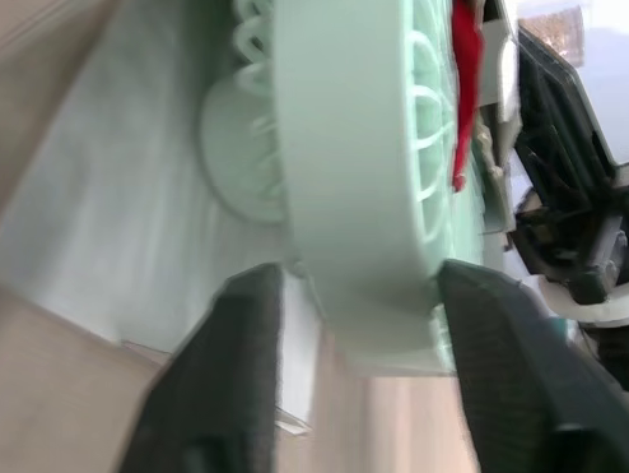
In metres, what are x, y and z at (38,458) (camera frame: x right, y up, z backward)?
(-0.069, -0.056, -0.127)

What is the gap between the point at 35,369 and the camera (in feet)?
0.417

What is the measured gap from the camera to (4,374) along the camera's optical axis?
120 millimetres

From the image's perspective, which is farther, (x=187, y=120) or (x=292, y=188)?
(x=187, y=120)

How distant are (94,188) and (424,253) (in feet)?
0.323

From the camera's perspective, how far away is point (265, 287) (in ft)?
0.265

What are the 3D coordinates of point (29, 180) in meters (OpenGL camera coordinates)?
(-0.070, 0.014, -0.126)

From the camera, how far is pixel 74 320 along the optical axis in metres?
0.136

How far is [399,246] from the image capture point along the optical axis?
0.272 ft

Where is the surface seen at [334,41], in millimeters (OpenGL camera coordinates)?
(3, 29, -75)

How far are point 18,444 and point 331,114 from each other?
0.112 m

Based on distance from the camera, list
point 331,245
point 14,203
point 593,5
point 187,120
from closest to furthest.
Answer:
point 331,245, point 14,203, point 187,120, point 593,5

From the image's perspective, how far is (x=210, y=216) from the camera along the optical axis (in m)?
0.186

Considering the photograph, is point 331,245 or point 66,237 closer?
point 331,245

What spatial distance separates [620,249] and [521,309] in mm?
154

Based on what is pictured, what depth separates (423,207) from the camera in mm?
86

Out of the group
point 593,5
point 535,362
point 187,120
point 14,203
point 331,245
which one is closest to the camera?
point 535,362

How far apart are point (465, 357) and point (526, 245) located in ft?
0.534

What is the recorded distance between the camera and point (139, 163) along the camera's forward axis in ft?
0.508

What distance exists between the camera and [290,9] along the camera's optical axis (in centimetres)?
7.6

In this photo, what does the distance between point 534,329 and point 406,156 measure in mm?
31

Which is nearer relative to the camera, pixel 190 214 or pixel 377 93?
pixel 377 93
